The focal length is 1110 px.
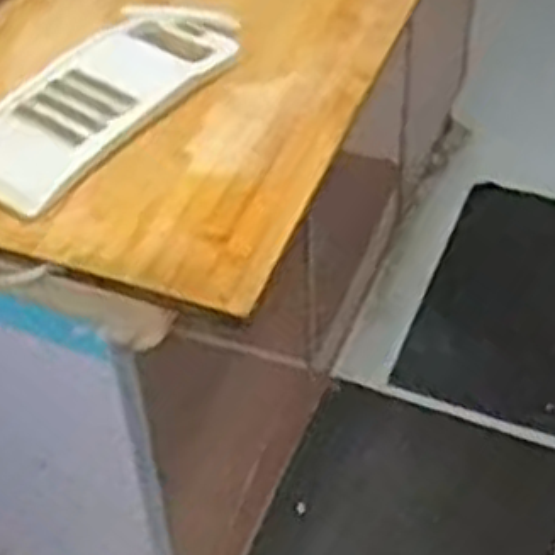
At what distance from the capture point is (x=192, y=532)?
55.96 inches

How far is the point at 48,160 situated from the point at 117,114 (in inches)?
2.84

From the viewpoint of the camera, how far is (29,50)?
0.969 metres

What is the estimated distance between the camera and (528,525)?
1.491 metres

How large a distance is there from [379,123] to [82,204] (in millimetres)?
1184

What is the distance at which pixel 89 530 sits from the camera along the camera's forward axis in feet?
3.557

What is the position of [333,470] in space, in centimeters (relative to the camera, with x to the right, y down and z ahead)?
(7.7, 26.8, 155.0)

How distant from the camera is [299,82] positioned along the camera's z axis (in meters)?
0.929

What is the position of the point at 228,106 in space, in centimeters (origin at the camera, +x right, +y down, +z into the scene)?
(-4.0, -14.0, 90.5)

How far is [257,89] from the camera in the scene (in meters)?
0.924

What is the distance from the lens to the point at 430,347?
1820 mm

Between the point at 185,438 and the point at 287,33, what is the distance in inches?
26.75

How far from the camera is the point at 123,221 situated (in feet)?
2.678

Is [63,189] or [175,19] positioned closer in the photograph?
[63,189]

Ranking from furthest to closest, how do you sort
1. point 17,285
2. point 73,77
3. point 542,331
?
point 542,331 > point 73,77 > point 17,285

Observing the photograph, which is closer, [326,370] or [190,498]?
[190,498]

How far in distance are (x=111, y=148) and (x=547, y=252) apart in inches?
46.86

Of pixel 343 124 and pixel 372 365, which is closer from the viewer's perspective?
pixel 343 124

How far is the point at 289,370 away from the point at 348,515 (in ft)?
0.732

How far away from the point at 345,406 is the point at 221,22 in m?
0.771

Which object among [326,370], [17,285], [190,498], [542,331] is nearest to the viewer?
[17,285]

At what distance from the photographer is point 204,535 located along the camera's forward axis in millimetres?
1429

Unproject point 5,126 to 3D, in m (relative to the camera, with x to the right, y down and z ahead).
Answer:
(-0.214, -0.119, 0.865)
